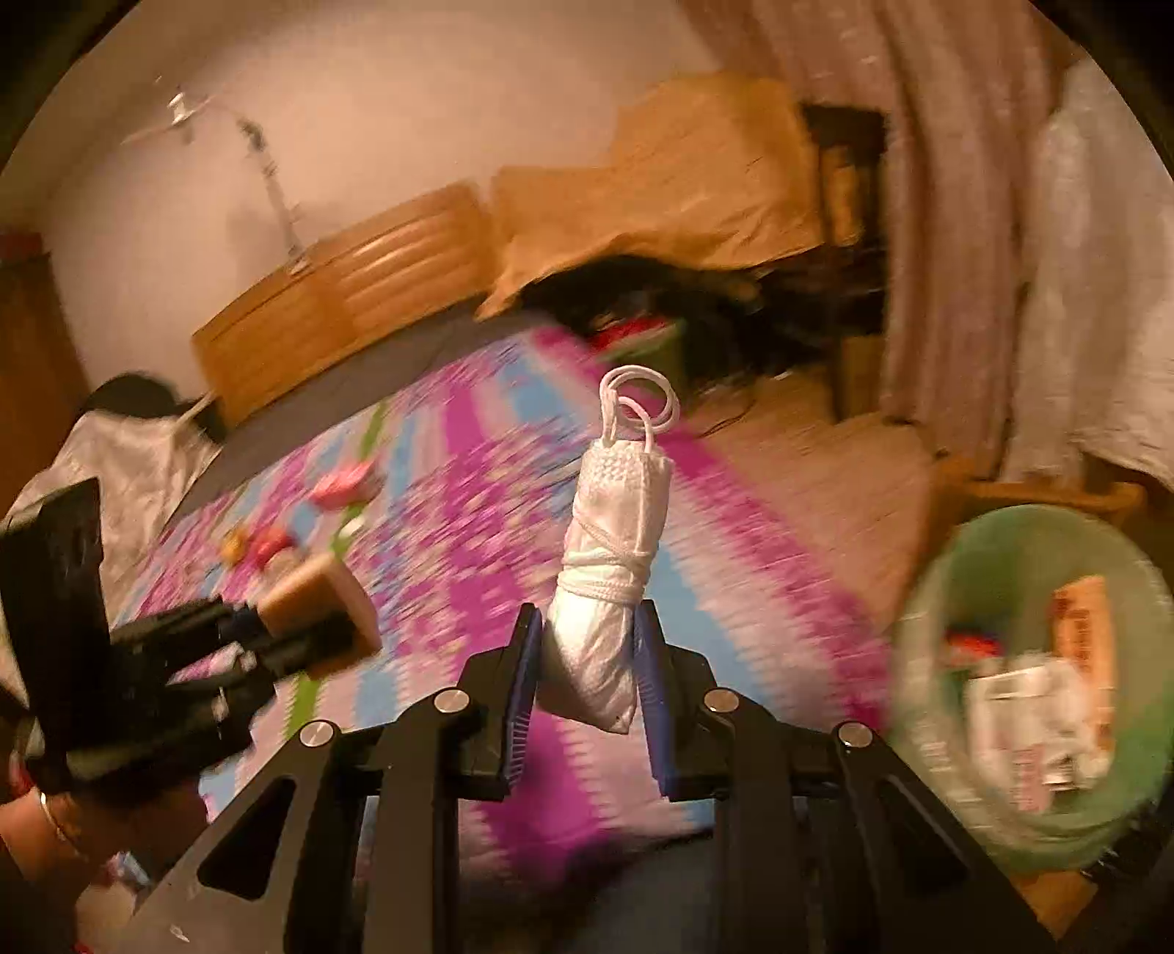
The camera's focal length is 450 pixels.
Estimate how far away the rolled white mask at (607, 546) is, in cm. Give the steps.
Actual span ~ 2.6 cm
Edges: (564, 540), (656, 554)
Span in the image = sqrt((656 - 564)**2 + (554 - 540)**2) = 93 px
Distance = focal length * actual span / span in the image = 450 * 2.6 / 93 = 12.6 cm
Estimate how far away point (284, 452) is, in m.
1.007
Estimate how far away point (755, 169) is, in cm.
107.3
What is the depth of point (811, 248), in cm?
108.2
